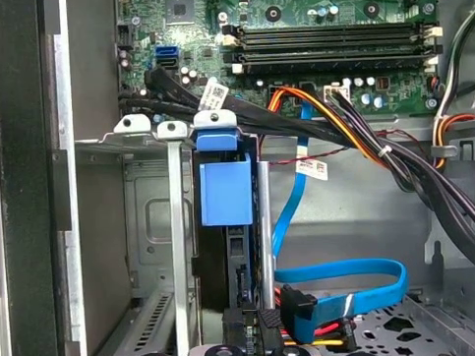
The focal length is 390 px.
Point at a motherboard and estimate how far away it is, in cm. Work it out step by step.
Location: (251, 14)
Opposite edges: (118, 25), (436, 25)
Size in pixels = 436 - 118 = 318 px
Physical size ≈ 23.8 cm
Distance = focal length × physical size / size in pixels = 390 × 23.8 / 318 = 29.2 cm
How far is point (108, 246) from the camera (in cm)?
26.0
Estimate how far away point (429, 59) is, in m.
0.28
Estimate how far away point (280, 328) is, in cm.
14.2
